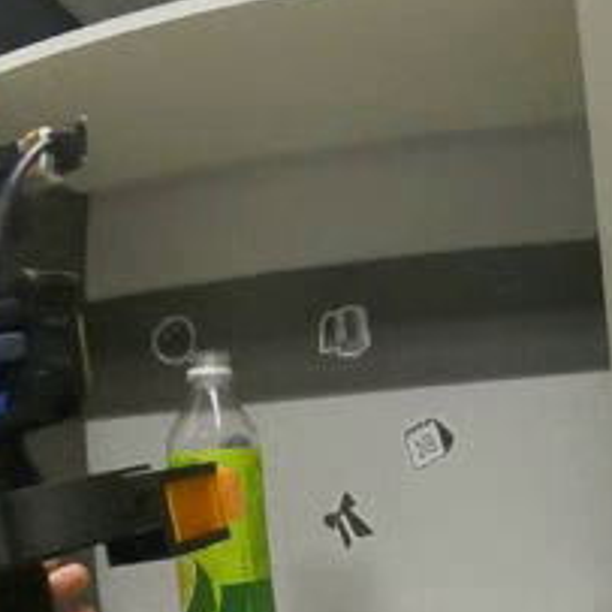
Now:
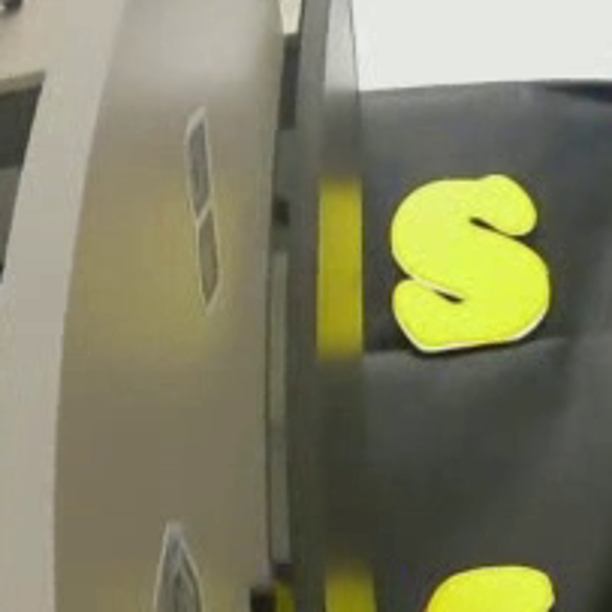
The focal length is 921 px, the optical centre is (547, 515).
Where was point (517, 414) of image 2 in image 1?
out of view
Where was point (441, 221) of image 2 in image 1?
out of view
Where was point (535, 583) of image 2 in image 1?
out of view
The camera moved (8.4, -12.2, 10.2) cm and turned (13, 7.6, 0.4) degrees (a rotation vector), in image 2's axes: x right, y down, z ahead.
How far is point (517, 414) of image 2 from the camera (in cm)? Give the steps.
Same point in image 1: out of view, so can't triangulate
Depth ~ 85.5 cm
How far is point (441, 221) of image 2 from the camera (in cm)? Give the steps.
Same point in image 1: out of view, so can't triangulate
Depth ~ 87.2 cm
